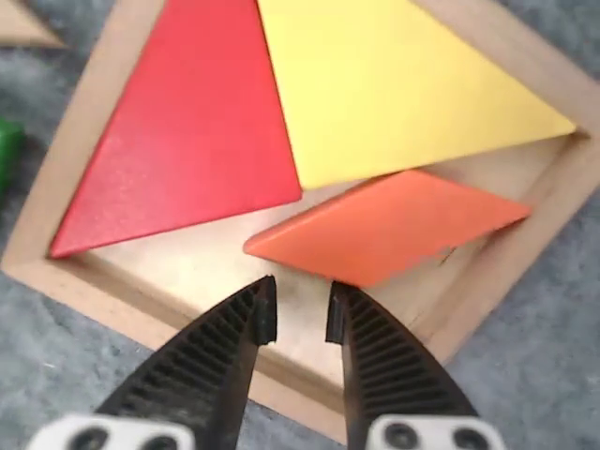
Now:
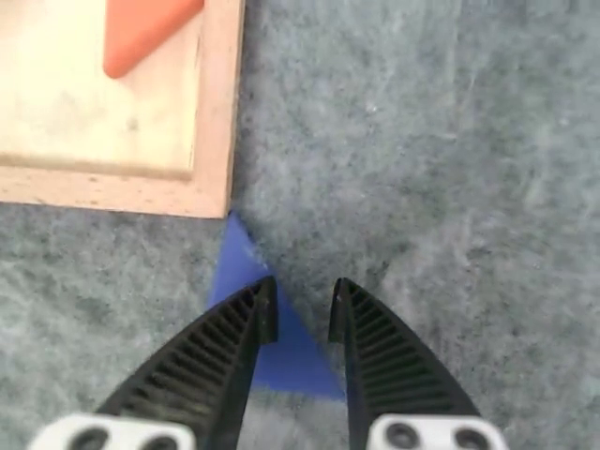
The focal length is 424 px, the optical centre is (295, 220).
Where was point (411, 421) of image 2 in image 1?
on the gripper
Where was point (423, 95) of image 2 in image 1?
out of view
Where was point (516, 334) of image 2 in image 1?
out of view
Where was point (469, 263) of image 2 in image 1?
out of view
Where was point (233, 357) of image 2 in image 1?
on the gripper
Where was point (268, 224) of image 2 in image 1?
hidden
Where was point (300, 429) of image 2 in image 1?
out of view
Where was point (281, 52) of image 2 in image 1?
[537, 303]
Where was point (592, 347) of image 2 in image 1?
out of view
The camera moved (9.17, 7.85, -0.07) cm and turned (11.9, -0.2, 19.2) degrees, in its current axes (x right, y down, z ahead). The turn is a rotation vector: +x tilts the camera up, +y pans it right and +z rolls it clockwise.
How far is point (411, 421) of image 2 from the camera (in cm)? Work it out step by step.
Same point in image 1: it moves with the camera, so can't triangulate
Estimated depth ≈ 7.5 cm
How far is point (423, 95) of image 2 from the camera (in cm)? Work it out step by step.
Same point in image 1: out of view, so can't triangulate
Estimated depth ≈ 13.5 cm
